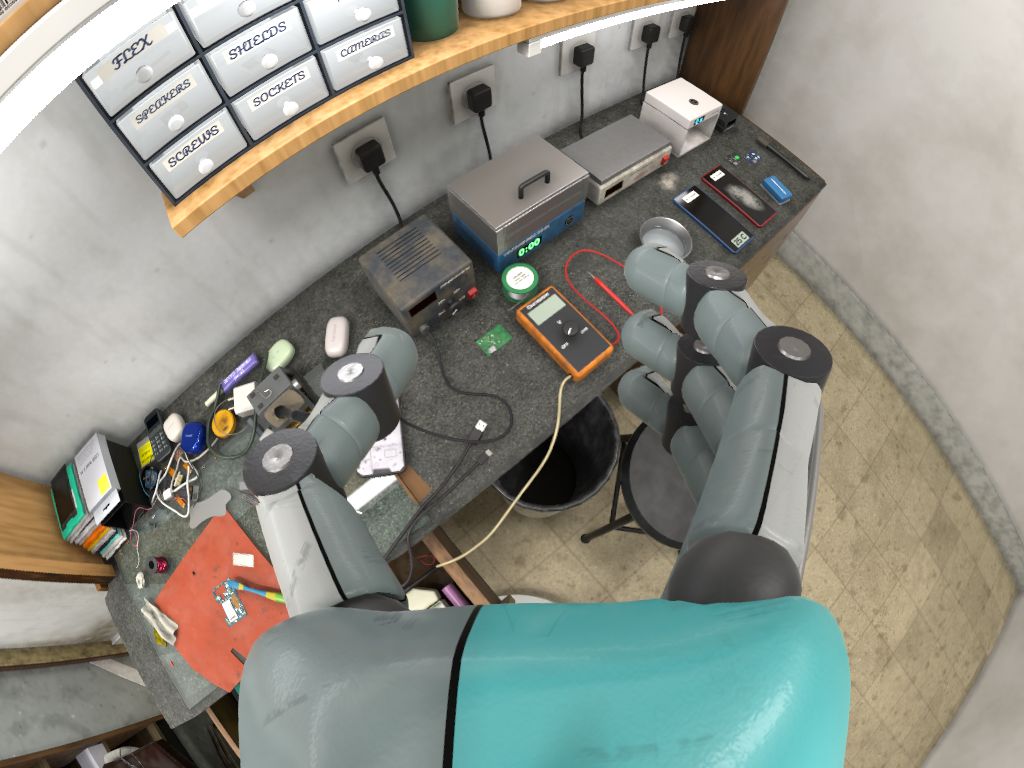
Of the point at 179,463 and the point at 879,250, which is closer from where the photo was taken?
the point at 179,463

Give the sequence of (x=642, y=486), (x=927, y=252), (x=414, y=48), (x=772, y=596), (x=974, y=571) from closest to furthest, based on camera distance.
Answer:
(x=772, y=596), (x=414, y=48), (x=642, y=486), (x=927, y=252), (x=974, y=571)

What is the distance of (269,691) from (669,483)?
0.928m

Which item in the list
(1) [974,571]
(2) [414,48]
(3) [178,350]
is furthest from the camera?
(1) [974,571]

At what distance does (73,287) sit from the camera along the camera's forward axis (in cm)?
37.1

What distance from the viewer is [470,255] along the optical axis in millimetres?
710

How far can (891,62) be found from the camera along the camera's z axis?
0.714 metres

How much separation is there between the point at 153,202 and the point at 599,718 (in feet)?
2.025

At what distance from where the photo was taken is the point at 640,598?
47.33 inches

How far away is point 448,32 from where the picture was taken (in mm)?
372

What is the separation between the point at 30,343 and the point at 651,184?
102.5cm

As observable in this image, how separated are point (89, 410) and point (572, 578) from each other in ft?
4.042

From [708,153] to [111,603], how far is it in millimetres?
1429

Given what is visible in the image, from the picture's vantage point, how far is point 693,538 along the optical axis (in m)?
0.050

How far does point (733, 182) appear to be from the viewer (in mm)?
755

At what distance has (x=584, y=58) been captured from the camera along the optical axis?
2.119 feet

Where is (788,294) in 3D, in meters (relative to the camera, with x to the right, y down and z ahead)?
(1.083, -0.350, 1.536)

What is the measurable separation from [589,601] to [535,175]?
3.689ft

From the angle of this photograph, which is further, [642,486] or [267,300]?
[642,486]

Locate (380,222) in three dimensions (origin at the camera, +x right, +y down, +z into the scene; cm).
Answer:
(-22.3, -27.4, 71.9)

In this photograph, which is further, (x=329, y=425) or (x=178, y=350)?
(x=178, y=350)

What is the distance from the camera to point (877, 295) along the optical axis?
127.7 cm

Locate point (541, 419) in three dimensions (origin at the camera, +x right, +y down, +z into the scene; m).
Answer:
(0.040, 0.048, 0.616)
